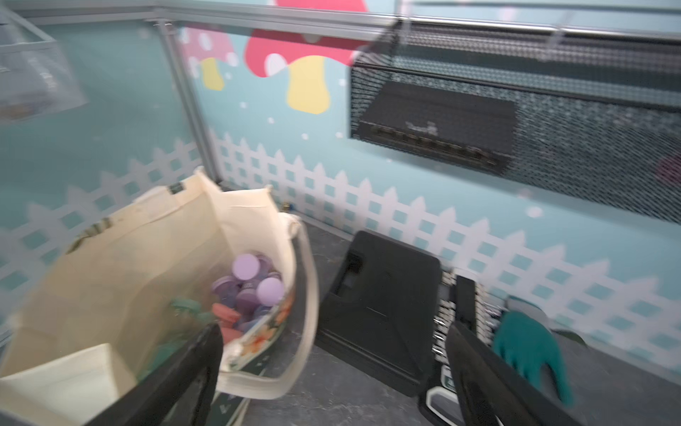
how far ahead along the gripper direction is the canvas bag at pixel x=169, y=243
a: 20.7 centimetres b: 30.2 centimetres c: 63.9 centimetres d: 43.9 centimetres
a
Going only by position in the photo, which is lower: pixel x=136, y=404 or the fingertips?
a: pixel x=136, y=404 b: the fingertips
a
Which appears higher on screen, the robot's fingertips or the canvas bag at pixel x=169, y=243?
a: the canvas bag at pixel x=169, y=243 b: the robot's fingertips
a
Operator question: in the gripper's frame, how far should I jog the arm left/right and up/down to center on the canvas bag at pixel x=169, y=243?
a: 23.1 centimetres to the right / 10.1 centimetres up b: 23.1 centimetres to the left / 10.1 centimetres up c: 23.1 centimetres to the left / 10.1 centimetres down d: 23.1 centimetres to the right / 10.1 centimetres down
c
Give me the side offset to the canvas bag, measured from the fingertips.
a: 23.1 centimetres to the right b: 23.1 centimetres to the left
b
